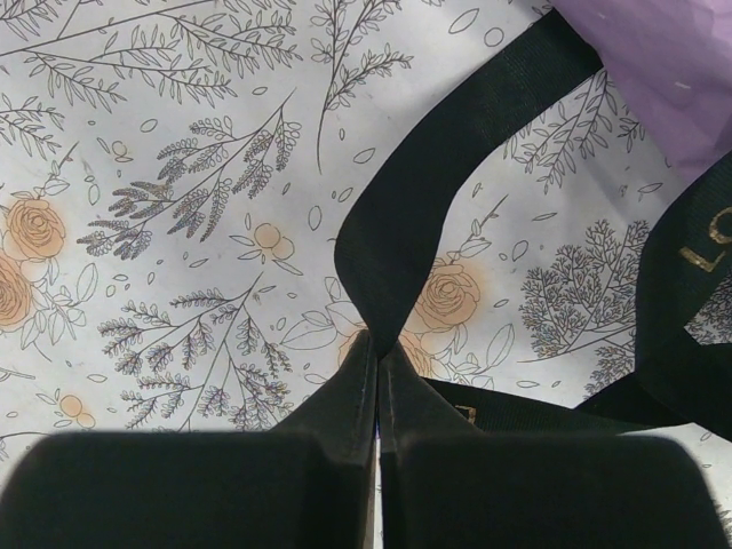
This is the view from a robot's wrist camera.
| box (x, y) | Not in view. |
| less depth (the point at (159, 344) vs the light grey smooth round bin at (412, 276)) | Not found. |
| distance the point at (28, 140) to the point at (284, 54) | 11.3 centimetres. |
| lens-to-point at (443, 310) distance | 19.5 centimetres. |
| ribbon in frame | YES. |
